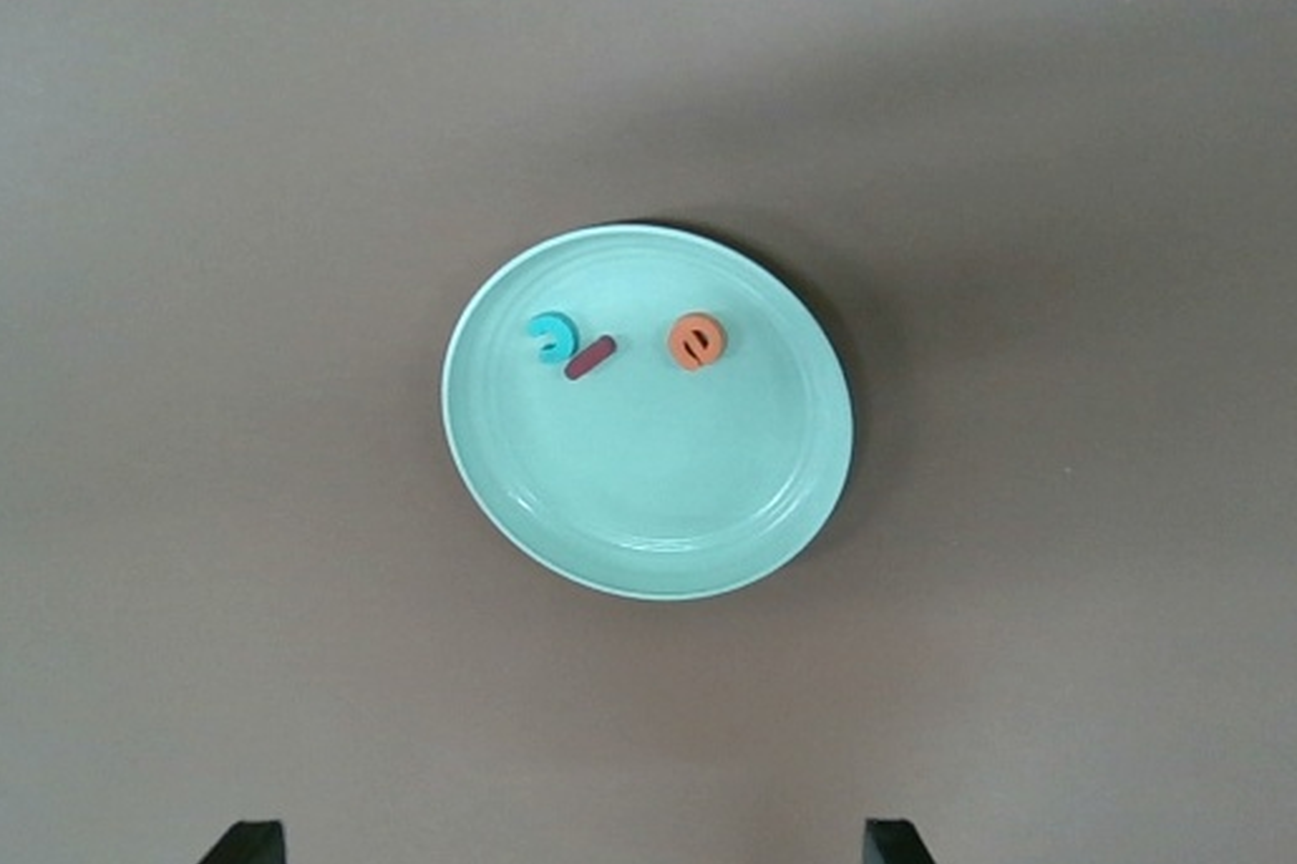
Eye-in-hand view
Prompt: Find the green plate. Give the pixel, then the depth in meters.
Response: 658,502, 0.507 m

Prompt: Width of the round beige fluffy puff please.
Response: not in the image

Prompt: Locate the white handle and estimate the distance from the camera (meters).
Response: not found

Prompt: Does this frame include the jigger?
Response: no

